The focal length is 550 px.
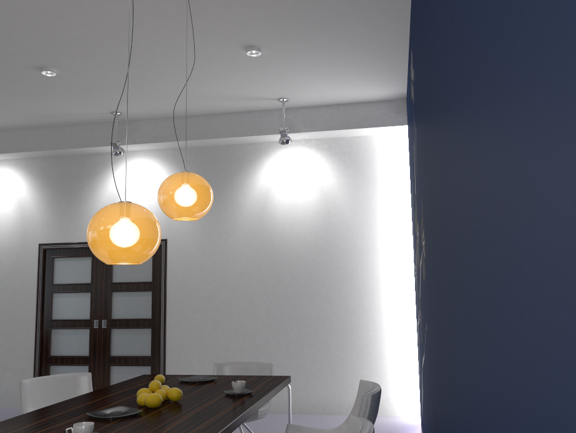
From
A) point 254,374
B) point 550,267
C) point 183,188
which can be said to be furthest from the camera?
point 254,374

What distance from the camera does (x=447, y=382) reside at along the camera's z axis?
225cm

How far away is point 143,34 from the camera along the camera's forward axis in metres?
4.58

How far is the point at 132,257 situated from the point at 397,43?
3220 millimetres

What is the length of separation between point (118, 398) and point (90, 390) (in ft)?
3.55

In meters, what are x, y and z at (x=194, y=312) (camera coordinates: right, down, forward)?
(-1.13, 1.16, 6.67)

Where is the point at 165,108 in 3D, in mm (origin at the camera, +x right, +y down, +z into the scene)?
(-1407, -1242, 6399)

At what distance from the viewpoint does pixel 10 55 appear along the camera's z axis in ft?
16.3

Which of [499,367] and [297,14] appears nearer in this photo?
[499,367]

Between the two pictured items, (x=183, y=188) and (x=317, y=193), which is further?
(x=317, y=193)

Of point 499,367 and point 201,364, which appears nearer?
point 499,367

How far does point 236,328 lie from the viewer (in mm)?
6546

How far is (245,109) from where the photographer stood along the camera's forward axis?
21.3ft

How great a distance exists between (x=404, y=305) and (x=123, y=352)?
3.46 m

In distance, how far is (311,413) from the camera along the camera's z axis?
6.25 m

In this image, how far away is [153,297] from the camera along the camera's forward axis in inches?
268

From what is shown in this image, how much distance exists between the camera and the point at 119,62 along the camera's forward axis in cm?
512

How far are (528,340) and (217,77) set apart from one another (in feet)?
16.6

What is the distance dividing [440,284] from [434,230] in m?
0.34

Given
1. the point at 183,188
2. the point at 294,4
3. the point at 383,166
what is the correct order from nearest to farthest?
the point at 183,188
the point at 294,4
the point at 383,166

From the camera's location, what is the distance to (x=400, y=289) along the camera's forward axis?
20.5 feet

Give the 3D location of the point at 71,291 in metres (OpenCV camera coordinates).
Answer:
(-2.74, 0.95, 7.03)

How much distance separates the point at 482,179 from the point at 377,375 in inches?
211
